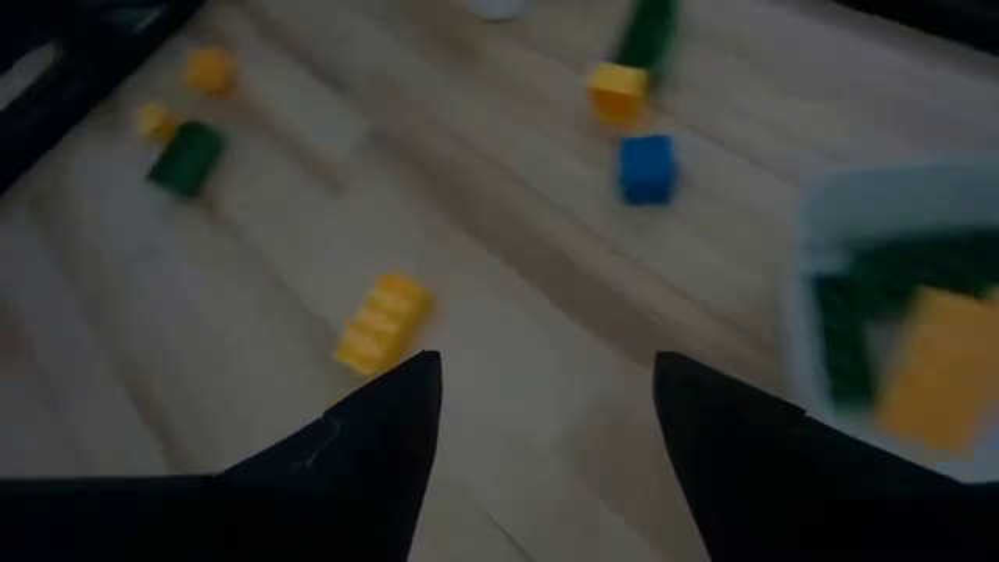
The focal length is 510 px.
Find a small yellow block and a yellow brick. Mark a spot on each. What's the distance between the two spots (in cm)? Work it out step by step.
Small yellow block: pixel (618, 83), depth: about 31.5 cm
Yellow brick: pixel (938, 400), depth: about 20.6 cm
Offset in the image plane: about 20.4 cm
Depth offset = 31.5 - 20.6 = 10.9 cm
Straight-line distance = sqrt(offset in the image plane^2 + depth offset^2) = sqrt(20.4^2 + 10.9^2) = 23.1 cm
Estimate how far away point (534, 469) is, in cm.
27.6
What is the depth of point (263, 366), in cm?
34.7
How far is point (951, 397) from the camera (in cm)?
20.4
